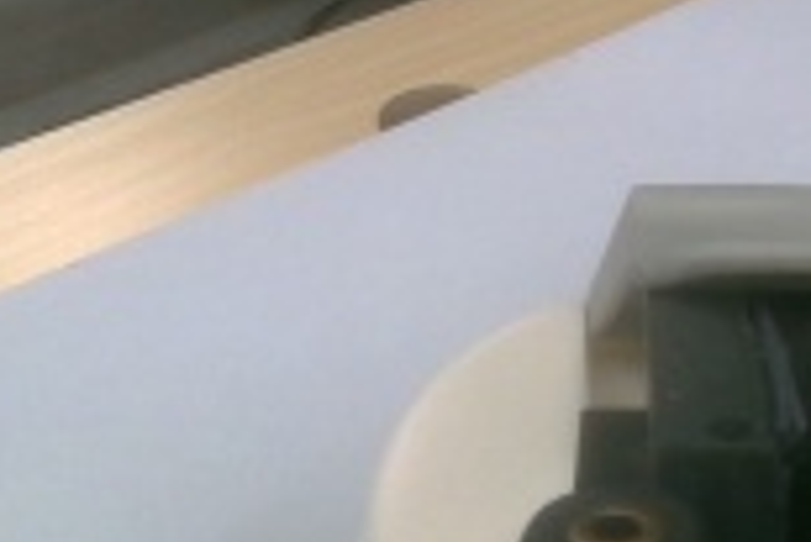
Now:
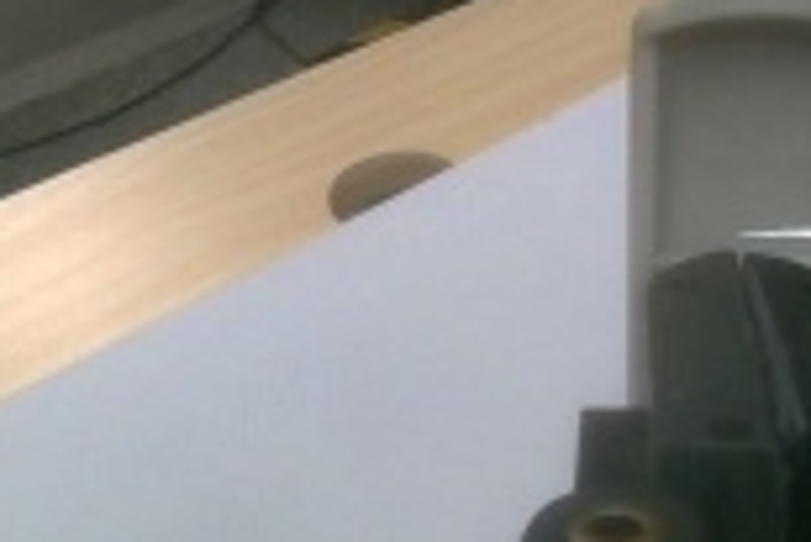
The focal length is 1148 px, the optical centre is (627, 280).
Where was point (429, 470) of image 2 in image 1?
[457, 312]
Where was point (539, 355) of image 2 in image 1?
[555, 231]
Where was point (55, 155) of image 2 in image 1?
hidden
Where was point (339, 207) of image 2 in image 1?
[386, 127]
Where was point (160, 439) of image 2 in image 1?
[233, 283]
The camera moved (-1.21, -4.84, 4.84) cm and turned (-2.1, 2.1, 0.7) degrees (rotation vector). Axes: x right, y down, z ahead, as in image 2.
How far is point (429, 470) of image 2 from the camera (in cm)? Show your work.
Same point in image 1: (457, 312)
Lens distortion: small
Without the rotation = (457, 312) rotated by (2.1, -2.1, -0.7) degrees = (414, 272)
Parallax in y = 272 - 470 = -198 px
Pixels from centre = 272 - 280 = -8 px
Depth = (focal length * move down - pixels from centre * move ahead) / parallax = (1148 * (-4.84) - (-8) * 4.84) / (-198) = (-5556.32 - (-38.72)) / (-198) = -5517.6 / (-198) = 27.9 cm
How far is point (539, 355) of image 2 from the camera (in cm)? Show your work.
Same point in image 1: (555, 231)
Lens distortion: small
Without the rotation = (555, 231) rotated by (2.1, -2.1, -0.7) degrees = (512, 190)
Parallax in y = 190 - 355 = -165 px
Pixels from centre = 190 - 280 = -90 px
Depth = (focal length * move down - pixels from centre * move ahead) / parallax = (1148 * (-4.84) - (-90) * 4.84) / (-165) = (-5556.32 - (-435.6)) / (-165) = -5120.72 / (-165) = 31.0 cm
